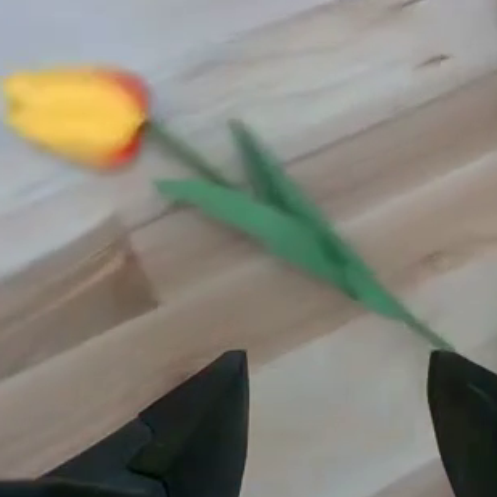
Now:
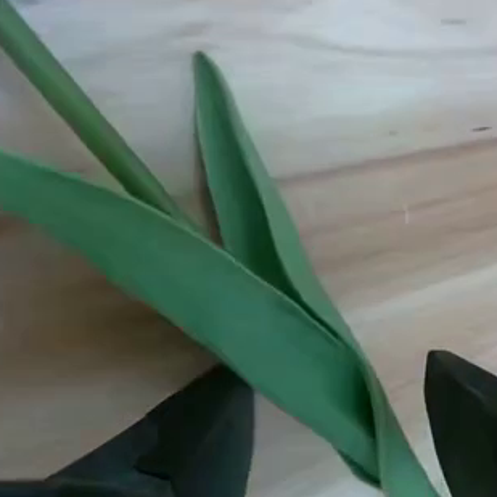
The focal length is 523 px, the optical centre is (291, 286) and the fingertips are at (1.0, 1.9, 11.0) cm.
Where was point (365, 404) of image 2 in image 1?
[336, 257]
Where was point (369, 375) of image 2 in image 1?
[341, 242]
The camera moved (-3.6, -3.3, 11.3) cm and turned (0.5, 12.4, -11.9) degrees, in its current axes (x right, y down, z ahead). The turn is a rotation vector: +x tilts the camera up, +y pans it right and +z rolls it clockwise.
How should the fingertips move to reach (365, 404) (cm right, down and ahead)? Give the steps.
Match in image 1: (336, 257)
Lens distortion: small
Corrected for the turn = (336, 257) rotated by (-0.5, -12.4, 11.9) degrees = (228, 260)
Parallax in y = 260 - 404 = -144 px
Pixels from centre = 260 - 286 = -26 px
Depth = (focal length * move down - pixels from centre * move ahead) / parallax = (523 * (-3.3) - (-26) * 11.3) / (-144) = (-1725.9 - (-293.8)) / (-144) = -1432.1 / (-144) = 9.9 cm
Right of the camera = (x - centre x) * depth / focal length = (365 - 291) * 9.9 / 523 = 1.4 cm
Down from the camera = (y - centre y) * depth / focal length = (404 - 286) * 9.9 / 523 = 2.2 cm
Offset = (right, down, depth) - fingertips = (1.4, 2.2, 9.9) - (1.0, 1.9, 11.0) = (0.4, 0.3, -1.1) cm
Between the fingers? yes
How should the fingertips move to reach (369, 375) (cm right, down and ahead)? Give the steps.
Match in image 1: (341, 242)
Lens distortion: small
Corrected for the turn = (341, 242) rotated by (-0.5, -12.4, 11.9) degrees = (236, 246)
Parallax in x = 236 - 369 = -133 px
Pixels from centre = 236 - 291 = -55 px
Depth = (focal length * move right - pixels from centre * move ahead) / parallax = (523 * (-3.6) - (-55) * 11.3) / (-133) = (-1882.8 - (-621.5)) / (-133) = -1261.3 / (-133) = 9.5 cm
Right of the camera = (x - centre x) * depth / focal length = (369 - 291) * 9.5 / 523 = 1.4 cm
Down from the camera = (y - centre y) * depth / focal length = (375 - 286) * 9.5 / 523 = 1.6 cm
Offset = (right, down, depth) - fingertips = (1.4, 1.6, 9.5) - (1.0, 1.9, 11.0) = (0.4, -0.3, -1.5) cm
Between the fingers? yes
